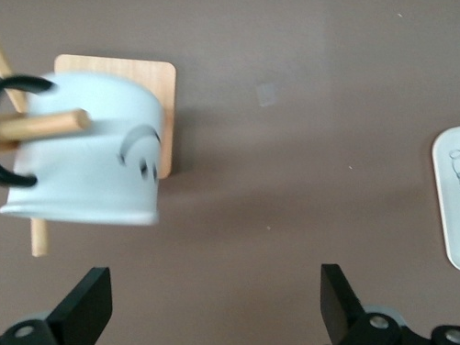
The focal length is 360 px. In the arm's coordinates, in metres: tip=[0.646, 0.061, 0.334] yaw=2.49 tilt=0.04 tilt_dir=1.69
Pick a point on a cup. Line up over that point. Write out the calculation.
Cup: at (95, 174)
Spot straight below the gripper: (226, 156)
Gap right in the image: about -0.067 m
Gap up in the image: about 0.040 m (measured in the arm's xy plane; from this camera angle, the point appears below the landing spot)
Image right, in the arm's axes = (cos(yaw), sin(yaw)) = (cos(2.49), sin(2.49)) = (-0.795, 0.606)
Image up, in the arm's axes = (-sin(yaw), cos(yaw)) = (-0.606, -0.795)
Move = gap right * image right + gap up * image up = -0.067 * (-0.795, 0.606) + 0.040 * (-0.606, -0.795) = (0.029, -0.072) m
Goal = tip + move = (0.646, 0.061) + (0.029, -0.072) = (0.675, -0.011) m
Distance to move = sqrt(0.029^2 + (-0.072)^2) = 0.078 m
Lined up to begin with (within 0.02 m)? 0.078 >= 0.02, so no
